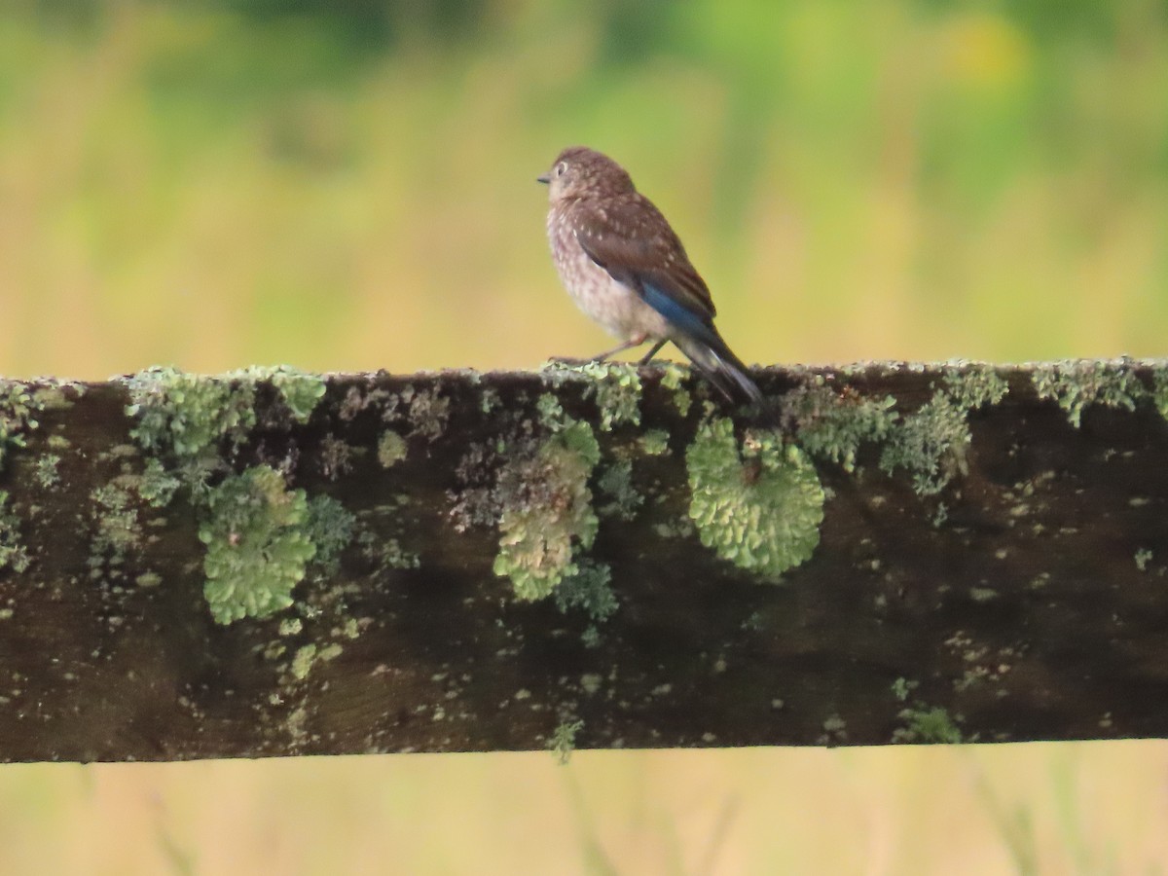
Measured from the camera, the juvenile eastern bluebird is 99.5 cm away.
Side to side, the width of the juvenile eastern bluebird is about 5.6 cm.
Judging from the image, the juvenile eastern bluebird is about 14.5 cm long.
